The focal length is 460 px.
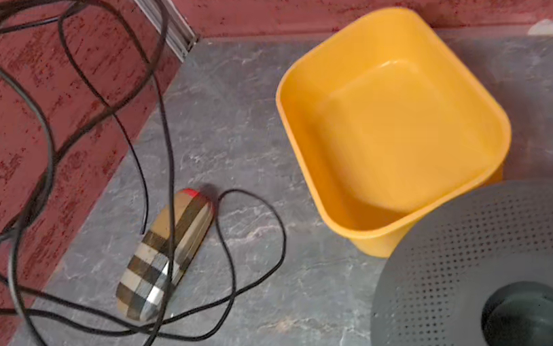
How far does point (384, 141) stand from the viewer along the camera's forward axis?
0.49 meters

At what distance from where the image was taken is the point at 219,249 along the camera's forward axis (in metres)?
0.53

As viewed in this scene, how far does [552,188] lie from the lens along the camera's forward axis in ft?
1.06

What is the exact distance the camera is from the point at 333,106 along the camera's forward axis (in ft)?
1.83

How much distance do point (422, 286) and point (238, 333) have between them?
0.20 metres

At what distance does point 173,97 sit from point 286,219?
338 millimetres

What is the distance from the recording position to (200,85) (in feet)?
2.38

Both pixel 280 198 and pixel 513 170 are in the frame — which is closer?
pixel 513 170

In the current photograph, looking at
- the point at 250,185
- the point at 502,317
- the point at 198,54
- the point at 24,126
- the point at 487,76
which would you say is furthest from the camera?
the point at 198,54

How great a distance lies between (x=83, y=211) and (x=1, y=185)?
136 millimetres

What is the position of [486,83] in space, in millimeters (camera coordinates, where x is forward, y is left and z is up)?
(478, -209, 82)

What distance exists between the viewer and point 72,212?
28.68 inches

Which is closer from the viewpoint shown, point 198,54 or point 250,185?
point 250,185

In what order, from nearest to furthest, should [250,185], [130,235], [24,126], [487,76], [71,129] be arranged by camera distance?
[487,76] < [250,185] < [130,235] < [24,126] < [71,129]

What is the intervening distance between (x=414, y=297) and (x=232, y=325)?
0.682 ft

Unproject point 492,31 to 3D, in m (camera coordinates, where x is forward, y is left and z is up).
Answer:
(0.527, -0.234, 0.142)

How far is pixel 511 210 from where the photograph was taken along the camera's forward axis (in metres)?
0.33

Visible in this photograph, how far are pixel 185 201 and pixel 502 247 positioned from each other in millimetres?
348

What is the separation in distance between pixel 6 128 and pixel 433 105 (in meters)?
0.56

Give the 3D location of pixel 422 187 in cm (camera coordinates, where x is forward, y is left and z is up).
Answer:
(44.3, -13.8, -1.5)

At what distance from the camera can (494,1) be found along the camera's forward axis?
51.6cm

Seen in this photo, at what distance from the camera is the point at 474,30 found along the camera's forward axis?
21.22 inches

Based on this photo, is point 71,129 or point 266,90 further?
point 71,129
